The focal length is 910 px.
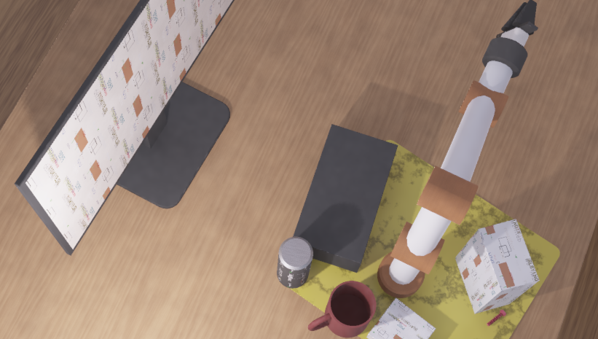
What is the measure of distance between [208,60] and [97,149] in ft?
1.338

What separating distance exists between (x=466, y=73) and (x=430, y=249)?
46.9 centimetres

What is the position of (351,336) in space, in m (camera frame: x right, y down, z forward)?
(0.085, 0.270, 1.471)

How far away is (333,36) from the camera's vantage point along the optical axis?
65.96 inches

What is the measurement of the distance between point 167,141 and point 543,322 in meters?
0.708

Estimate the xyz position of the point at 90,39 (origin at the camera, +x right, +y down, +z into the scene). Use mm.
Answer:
(-379, -236, 1650)

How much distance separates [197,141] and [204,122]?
0.123 feet

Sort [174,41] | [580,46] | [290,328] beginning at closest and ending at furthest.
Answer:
1. [174,41]
2. [290,328]
3. [580,46]

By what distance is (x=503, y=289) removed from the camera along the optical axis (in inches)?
52.93

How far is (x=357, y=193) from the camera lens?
1.499m

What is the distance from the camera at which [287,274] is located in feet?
4.662

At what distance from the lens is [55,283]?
1.492m

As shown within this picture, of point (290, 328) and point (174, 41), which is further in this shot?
point (290, 328)

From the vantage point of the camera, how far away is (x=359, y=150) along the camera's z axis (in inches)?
60.07

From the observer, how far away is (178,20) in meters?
1.356

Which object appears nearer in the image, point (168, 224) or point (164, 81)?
point (164, 81)

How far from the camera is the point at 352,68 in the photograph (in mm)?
1654

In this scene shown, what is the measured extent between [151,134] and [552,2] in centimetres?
79.5

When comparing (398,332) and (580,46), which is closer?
(398,332)

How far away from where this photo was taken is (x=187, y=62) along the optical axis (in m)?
1.497

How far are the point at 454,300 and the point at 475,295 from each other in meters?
0.046

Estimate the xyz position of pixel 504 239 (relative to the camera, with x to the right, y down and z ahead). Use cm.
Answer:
(31.0, 10.6, 137.2)

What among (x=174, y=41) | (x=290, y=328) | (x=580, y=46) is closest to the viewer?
(x=174, y=41)
